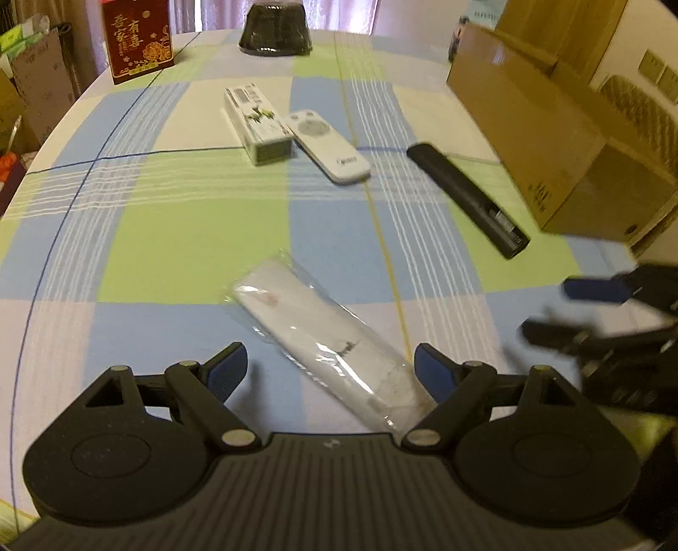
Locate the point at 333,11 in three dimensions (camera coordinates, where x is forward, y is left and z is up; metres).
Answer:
(1.078, -0.008, 1.171)

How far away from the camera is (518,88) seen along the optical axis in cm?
27.5

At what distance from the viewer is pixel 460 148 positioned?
0.336 meters

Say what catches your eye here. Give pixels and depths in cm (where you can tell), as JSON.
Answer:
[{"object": "clear plastic bag", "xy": [326, 343]}, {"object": "long white carton", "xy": [258, 123], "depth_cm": 26.9}, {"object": "red gift box", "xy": [138, 40], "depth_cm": 31.1}, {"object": "open cardboard box", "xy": [551, 140], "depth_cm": 24.3}, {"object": "white remote", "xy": [326, 146], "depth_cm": 27.8}]

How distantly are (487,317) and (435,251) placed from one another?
0.067m

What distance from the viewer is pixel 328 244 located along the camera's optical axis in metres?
0.234

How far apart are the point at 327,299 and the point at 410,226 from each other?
0.101 m

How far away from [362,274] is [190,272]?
0.122m

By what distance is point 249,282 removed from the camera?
0.197m

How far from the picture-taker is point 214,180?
256mm

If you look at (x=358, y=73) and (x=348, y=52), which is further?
(x=348, y=52)

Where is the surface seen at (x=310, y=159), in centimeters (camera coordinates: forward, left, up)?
(28.5, 2.0, 10.4)

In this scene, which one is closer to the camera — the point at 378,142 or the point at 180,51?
the point at 378,142

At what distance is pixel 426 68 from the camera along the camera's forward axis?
47.9cm

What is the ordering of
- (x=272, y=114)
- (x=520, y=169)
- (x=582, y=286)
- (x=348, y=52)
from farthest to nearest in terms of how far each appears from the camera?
(x=348, y=52) → (x=520, y=169) → (x=272, y=114) → (x=582, y=286)

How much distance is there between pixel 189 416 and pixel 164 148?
0.294 metres

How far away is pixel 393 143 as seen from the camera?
31.9 cm

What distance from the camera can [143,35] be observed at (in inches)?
12.14
